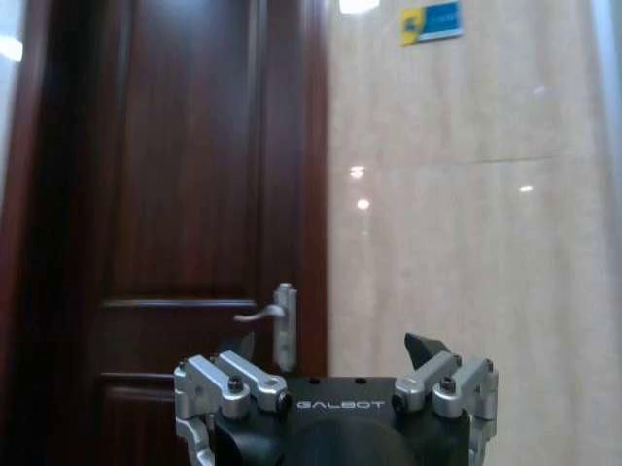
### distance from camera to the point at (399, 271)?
60.6 cm

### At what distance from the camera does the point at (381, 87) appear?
66.1 cm

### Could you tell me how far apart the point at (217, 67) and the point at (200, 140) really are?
15.5 cm

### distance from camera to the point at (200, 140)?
82.1 cm

